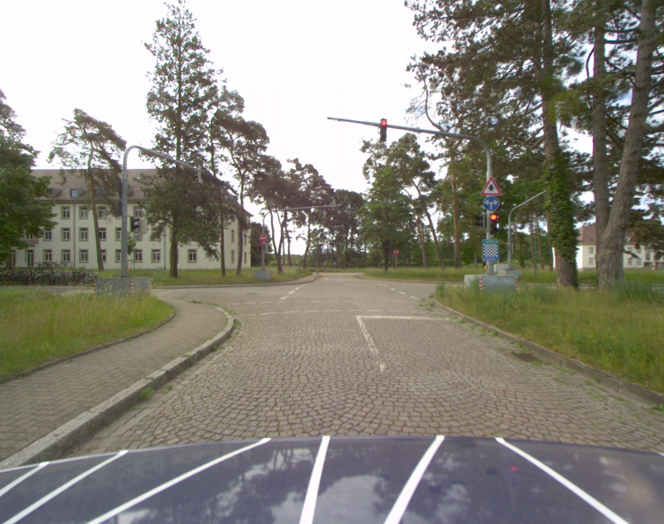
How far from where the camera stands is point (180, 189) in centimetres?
2534

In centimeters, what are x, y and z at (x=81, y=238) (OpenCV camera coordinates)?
(-4043, -376, 5381)

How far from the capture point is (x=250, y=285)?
2614cm

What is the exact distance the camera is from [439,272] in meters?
34.3

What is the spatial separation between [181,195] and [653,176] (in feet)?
93.1

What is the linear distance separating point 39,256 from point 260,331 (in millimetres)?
64065

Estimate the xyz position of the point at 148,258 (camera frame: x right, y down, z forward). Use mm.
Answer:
(-29524, -522, 53665)

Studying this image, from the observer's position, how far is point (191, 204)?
27.4 m

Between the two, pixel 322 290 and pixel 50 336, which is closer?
pixel 50 336

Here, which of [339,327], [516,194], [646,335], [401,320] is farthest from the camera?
[516,194]

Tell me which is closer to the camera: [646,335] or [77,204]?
[646,335]

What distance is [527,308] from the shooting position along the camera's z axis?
9.03 m

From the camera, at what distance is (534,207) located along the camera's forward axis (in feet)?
210

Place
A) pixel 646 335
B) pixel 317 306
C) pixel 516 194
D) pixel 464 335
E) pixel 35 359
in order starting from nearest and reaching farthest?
pixel 35 359 < pixel 646 335 < pixel 464 335 < pixel 317 306 < pixel 516 194

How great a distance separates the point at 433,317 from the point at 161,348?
806 cm

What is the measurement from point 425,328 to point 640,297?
650 centimetres

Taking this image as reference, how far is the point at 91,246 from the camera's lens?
53655mm

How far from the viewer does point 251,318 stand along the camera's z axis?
36.7 feet

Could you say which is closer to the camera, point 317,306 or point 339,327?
point 339,327

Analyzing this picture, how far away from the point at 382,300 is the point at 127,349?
1082 centimetres

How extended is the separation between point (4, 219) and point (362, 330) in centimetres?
3423

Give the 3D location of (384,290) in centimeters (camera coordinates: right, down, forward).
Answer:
(326, 181, 2122)

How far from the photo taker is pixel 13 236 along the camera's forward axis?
2766 centimetres
